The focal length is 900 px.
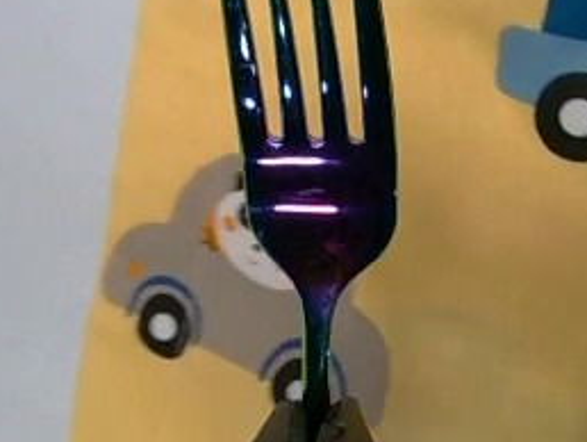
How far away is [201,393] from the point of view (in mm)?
235

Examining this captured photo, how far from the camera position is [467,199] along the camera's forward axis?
19.3 centimetres

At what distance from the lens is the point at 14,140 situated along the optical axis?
267 millimetres

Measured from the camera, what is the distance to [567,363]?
0.597ft

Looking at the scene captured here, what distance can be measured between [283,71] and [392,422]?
10.1 centimetres

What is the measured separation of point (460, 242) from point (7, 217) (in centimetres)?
14.2

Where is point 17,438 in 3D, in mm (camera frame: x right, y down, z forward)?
(-84, 66, 274)

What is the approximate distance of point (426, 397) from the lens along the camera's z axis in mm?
200

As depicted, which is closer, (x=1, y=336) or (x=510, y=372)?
(x=510, y=372)

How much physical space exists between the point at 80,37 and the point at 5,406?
113 mm

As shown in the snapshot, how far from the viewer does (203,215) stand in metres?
0.232

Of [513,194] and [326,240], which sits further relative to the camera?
[513,194]

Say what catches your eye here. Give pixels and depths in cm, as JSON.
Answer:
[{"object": "fork", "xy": [306, 187], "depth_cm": 13.3}, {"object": "placemat", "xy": [531, 345], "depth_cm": 18.6}]

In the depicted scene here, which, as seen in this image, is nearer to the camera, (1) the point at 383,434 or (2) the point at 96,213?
(1) the point at 383,434

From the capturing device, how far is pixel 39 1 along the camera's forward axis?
0.848 ft

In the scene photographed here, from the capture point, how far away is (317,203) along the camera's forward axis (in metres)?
0.132

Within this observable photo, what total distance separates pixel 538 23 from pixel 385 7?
35 millimetres

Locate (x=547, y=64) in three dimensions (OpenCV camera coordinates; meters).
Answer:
(0.052, -0.031, 0.182)
